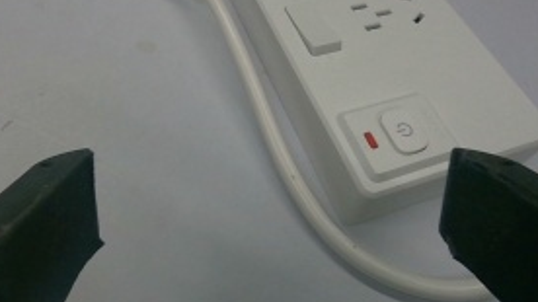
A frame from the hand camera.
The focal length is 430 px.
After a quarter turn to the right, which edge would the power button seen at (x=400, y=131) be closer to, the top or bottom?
Bottom.
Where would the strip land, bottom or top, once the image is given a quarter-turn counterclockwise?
Top.
